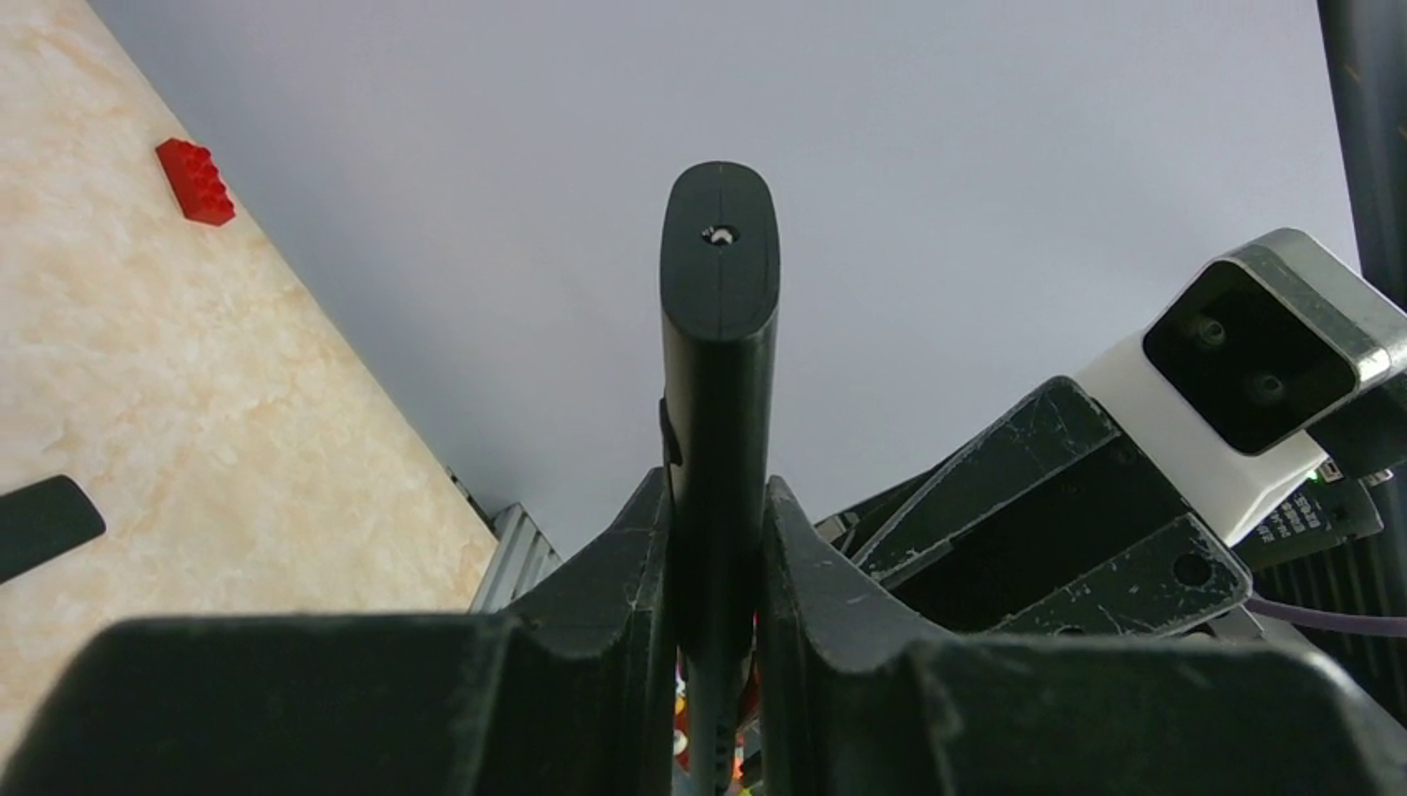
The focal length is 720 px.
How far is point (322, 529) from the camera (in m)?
0.55
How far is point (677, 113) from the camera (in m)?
0.68
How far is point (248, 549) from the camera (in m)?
0.48
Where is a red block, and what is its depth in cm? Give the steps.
Pixel: (193, 174)
Endpoints: (177, 139), (214, 224)
Span in pixels = sqrt((214 - 177)^2 + (224 - 139)^2) = 93 px
Real span ≈ 7.1 cm
Depth = focal length * real span / span in pixels = 720 * 7.1 / 93 = 55.0 cm
